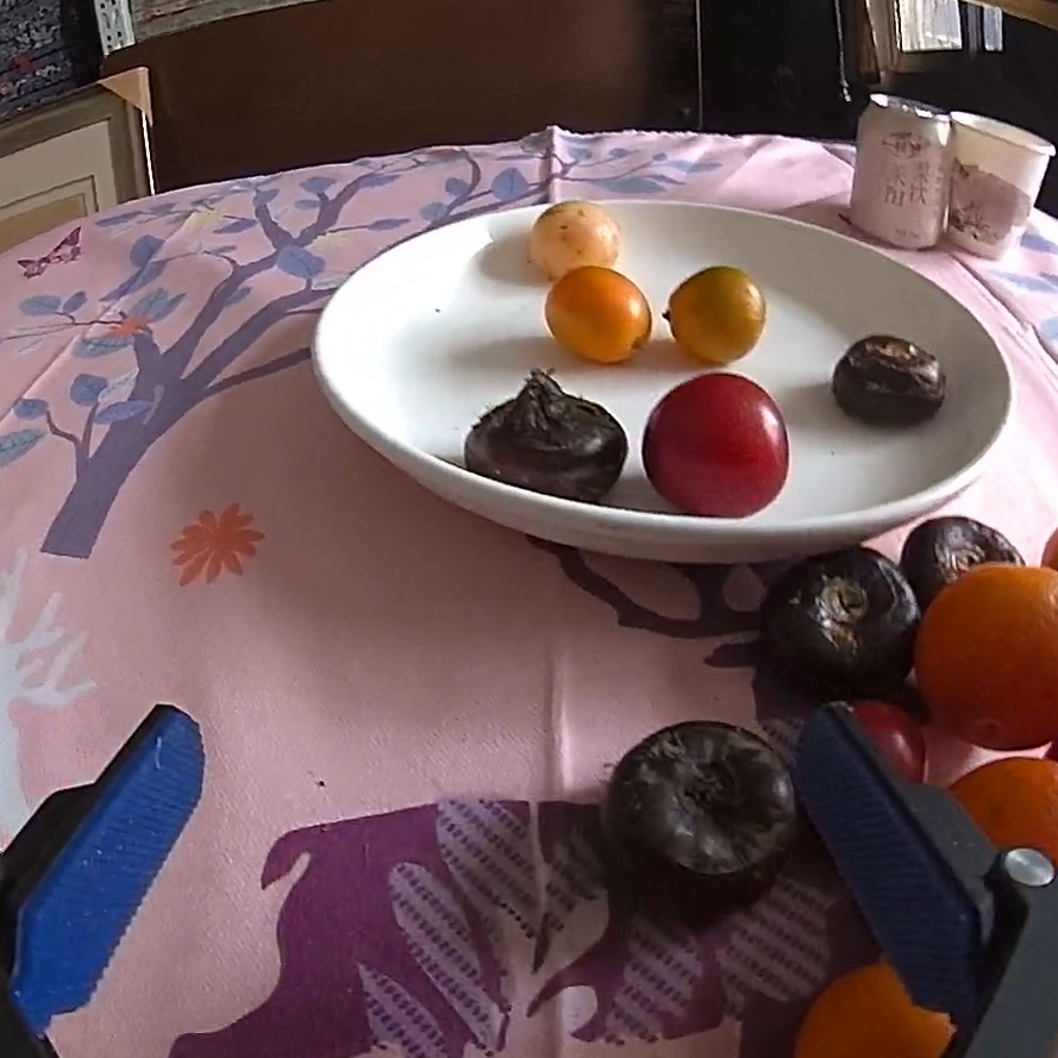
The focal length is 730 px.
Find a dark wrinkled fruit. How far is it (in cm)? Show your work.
Position in the image: (551, 439)
Opposite edges: (490, 409), (612, 486)
Apparent span = √((612 − 490)² + (486 − 409)²) = 144 px
True span ≈ 4.0 cm
Distance = focal length × true span ÷ apparent span = 730 × 4.0 ÷ 144 = 20.3 cm
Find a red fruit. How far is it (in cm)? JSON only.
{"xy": [717, 455], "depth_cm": 17.8}
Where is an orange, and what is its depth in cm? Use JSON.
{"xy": [1007, 643], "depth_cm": 12.4}
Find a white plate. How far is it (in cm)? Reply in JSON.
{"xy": [432, 331], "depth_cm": 29.8}
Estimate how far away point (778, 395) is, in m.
0.26
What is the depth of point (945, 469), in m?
0.19
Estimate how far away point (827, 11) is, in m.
0.86
